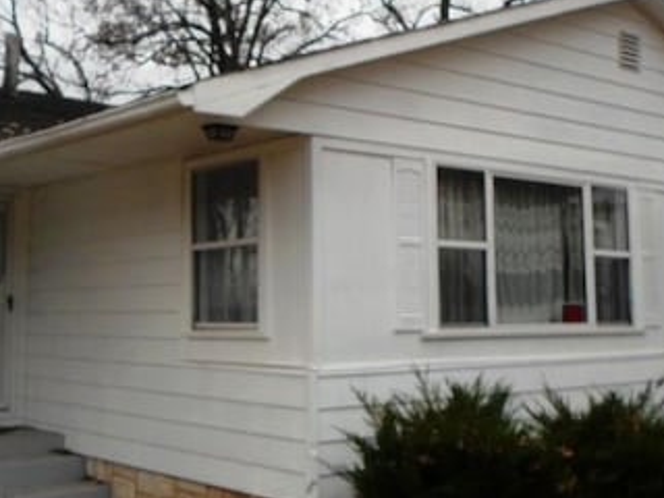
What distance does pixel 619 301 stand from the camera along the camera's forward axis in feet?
29.2

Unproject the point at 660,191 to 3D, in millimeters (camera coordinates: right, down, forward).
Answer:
(3056, -534, 9461)

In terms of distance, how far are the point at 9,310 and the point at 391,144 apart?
4.27m

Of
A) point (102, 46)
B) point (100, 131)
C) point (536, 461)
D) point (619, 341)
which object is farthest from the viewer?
point (102, 46)

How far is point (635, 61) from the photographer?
370 inches

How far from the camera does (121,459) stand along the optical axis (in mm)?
8150

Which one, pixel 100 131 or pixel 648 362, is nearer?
pixel 100 131

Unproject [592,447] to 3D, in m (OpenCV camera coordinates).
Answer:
(1.46, 1.11, 5.79)

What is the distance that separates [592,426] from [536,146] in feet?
9.77

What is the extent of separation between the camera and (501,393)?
20.4 ft

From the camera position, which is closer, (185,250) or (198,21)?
(185,250)

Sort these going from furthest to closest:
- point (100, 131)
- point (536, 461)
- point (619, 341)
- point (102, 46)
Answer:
point (102, 46)
point (619, 341)
point (100, 131)
point (536, 461)

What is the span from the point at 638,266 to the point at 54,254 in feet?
17.1

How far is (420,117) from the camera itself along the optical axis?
7.35 m

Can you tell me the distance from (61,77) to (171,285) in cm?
2156

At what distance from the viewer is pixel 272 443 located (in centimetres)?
674

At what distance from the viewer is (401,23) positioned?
27102 millimetres

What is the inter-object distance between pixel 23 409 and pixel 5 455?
1.00 metres

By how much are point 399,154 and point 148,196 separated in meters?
2.11

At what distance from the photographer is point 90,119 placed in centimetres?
678

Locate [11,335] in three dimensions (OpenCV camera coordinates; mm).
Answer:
(-2945, 786, 9398)

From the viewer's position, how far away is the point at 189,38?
1054 inches
